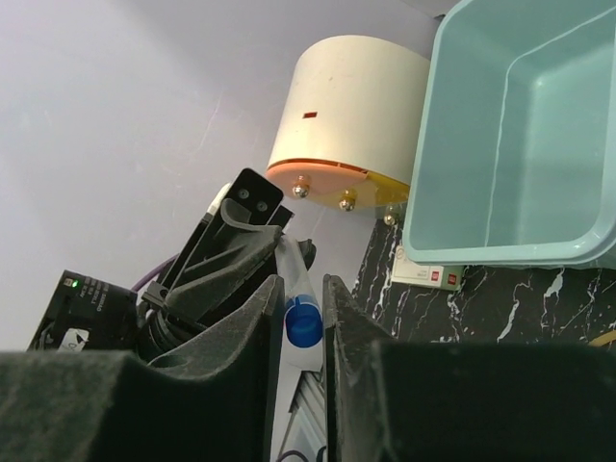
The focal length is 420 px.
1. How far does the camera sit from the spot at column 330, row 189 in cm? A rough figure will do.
~55 centimeters
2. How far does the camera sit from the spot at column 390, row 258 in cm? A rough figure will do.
~70 centimeters
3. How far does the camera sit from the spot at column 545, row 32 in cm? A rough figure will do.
~44 centimeters
